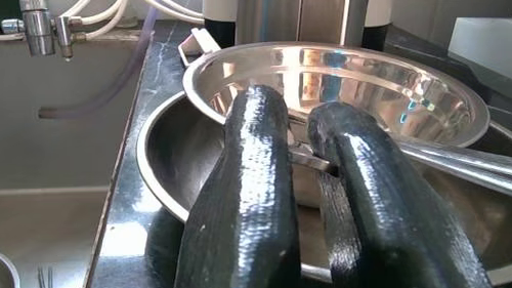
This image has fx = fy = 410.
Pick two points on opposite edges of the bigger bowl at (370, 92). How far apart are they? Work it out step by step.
Physical size ≈ 14.4 cm
Endpoints: (185, 75), (484, 104)
Size in pixels = sqrt((484 - 185)^2 + (104 - 75)^2) = 300 px
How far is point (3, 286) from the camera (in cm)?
40.2
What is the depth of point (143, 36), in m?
0.480
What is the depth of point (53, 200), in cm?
54.1
